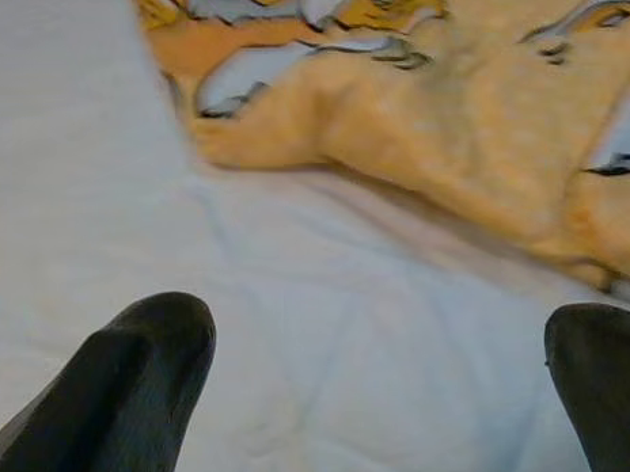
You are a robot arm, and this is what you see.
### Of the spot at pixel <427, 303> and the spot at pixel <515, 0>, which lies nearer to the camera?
The spot at pixel <427, 303>.

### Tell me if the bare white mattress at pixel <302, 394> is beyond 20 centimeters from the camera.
Yes.

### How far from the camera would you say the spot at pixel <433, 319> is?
32.1 centimeters.

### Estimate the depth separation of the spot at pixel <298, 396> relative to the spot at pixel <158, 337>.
22.2 centimeters.

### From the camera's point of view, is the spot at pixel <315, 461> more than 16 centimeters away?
Yes.

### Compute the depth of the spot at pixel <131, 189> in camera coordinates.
44.1 centimeters.

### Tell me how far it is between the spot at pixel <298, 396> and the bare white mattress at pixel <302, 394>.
0.3 centimeters.

